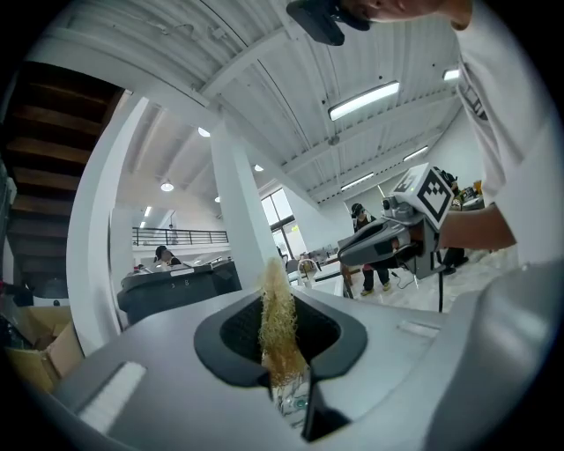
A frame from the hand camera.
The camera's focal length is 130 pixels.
Is the spot at pixel <332, 300> farther from the camera than the spot at pixel <216, 127>, or is it the other way around? Answer in a sentence.

When the spot at pixel <332, 300> and the spot at pixel <216, 127> are compared by camera distance, the farther is the spot at pixel <216, 127>.

Okay, the spot at pixel <181, 125> versus the spot at pixel <341, 231>: which one's closer to the camera? Answer in a sentence.

Of the spot at pixel <181, 125> and the spot at pixel <341, 231>, the one in front from the camera's view is the spot at pixel <181, 125>.

From the camera, how far is the spot at pixel <378, 292>? Answer in a sentence.

The image puts the spot at pixel <378, 292> at a depth of 1.9 metres.

Please determine how far apart the spot at pixel <181, 125> and the spot at pixel <216, 127> are. Answer in a sentence.

The 3D distance between the spot at pixel <181, 125> and the spot at pixel <216, 127> comes to 2.3 metres.

For this photo, is the spot at pixel <171, 201> or the spot at pixel <220, 164> closer to the camera? Answer in a sentence.

Checking the spot at pixel <171, 201> against the spot at pixel <220, 164>, the one with less depth is the spot at pixel <220, 164>.

